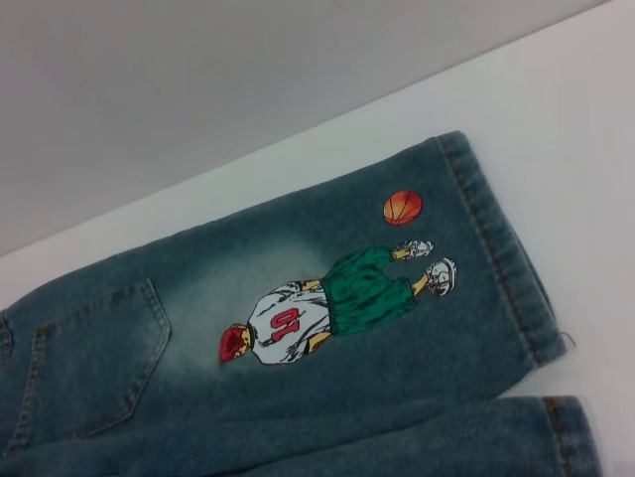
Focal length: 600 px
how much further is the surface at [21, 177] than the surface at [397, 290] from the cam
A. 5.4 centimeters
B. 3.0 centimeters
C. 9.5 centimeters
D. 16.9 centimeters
D. 16.9 centimeters
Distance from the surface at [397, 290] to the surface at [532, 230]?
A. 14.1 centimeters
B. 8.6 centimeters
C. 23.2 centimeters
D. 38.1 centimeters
B. 8.6 centimeters
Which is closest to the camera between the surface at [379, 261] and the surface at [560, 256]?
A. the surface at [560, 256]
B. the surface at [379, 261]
A. the surface at [560, 256]
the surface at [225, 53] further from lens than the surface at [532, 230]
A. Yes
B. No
A. Yes
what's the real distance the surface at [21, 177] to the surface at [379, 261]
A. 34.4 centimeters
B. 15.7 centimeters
A. 34.4 centimeters
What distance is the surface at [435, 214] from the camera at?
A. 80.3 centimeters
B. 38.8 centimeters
B. 38.8 centimeters
